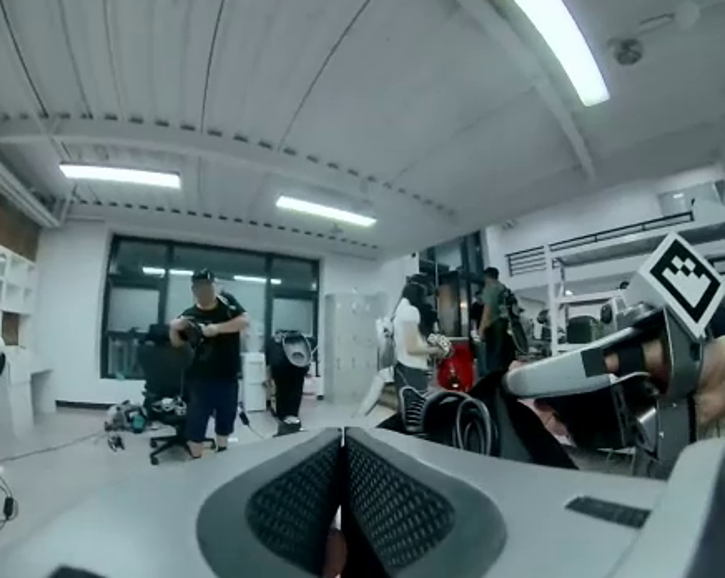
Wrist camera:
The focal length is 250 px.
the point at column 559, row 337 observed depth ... 204.9 centimeters
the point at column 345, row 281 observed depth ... 442.2 centimeters
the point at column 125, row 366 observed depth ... 256.1 centimeters
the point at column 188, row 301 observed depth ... 323.7 centimeters
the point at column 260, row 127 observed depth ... 187.5 centimeters
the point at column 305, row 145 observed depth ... 216.2 centimeters
